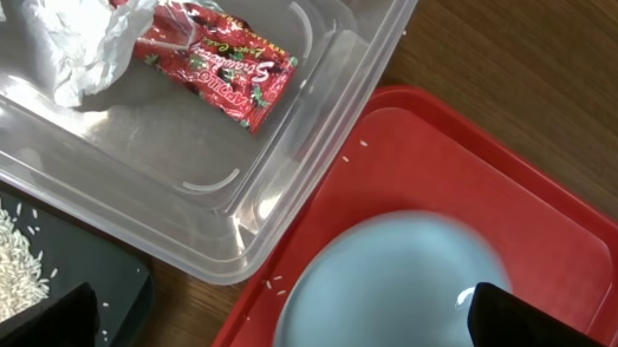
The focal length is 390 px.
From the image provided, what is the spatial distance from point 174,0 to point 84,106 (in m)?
0.089

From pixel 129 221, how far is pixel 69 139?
0.361 feet

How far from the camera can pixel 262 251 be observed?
16.7 centimetres

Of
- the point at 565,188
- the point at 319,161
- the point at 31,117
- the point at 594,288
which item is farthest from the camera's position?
the point at 594,288

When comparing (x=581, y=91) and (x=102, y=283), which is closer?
(x=102, y=283)

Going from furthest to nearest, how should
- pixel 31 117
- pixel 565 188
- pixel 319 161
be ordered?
pixel 565 188, pixel 31 117, pixel 319 161

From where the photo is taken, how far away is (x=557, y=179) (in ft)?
1.077

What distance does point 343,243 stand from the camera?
0.276 m

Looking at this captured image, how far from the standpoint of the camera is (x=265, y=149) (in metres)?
0.264

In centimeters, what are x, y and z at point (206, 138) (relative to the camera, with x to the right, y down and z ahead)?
(-6.9, -2.3, 25.4)

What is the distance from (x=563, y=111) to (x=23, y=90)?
1.313 ft

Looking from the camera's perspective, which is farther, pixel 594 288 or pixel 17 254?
pixel 594 288

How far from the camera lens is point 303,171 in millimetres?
174

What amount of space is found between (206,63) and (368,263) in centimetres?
17.0

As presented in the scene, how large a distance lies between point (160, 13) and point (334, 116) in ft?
0.426

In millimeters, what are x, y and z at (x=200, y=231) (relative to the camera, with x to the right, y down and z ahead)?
(-74, 40, 258)

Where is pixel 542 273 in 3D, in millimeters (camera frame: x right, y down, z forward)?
(193, 83, 328)

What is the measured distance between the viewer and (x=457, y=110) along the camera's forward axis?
30.2cm

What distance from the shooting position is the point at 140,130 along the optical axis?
24.4cm

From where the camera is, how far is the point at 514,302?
83 millimetres

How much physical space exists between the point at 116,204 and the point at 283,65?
0.141 m

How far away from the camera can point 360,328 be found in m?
0.267

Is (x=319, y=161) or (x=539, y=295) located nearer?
(x=319, y=161)
